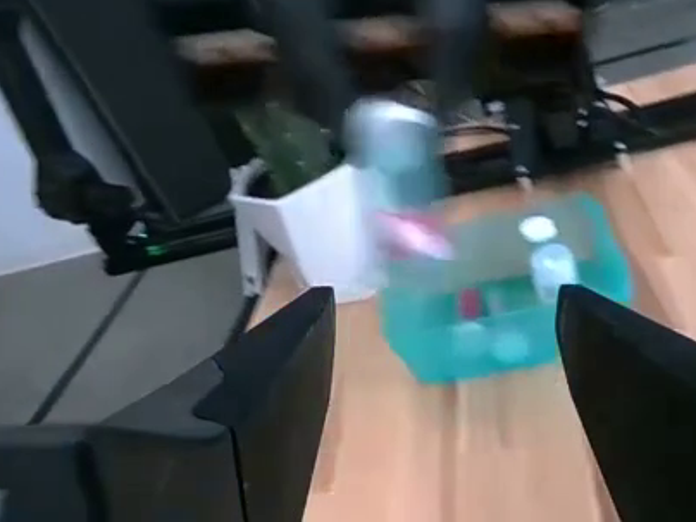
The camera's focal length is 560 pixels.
**Question:** Which way should the white cap at (536, 228) be pushed to move it toward the nearest side edge of the photo, left or right?
**Answer:** right

**Question:** Left or right: which direction should I push the white cap at (536, 228) to widen its gap from the photo's centre line?
**Answer:** right

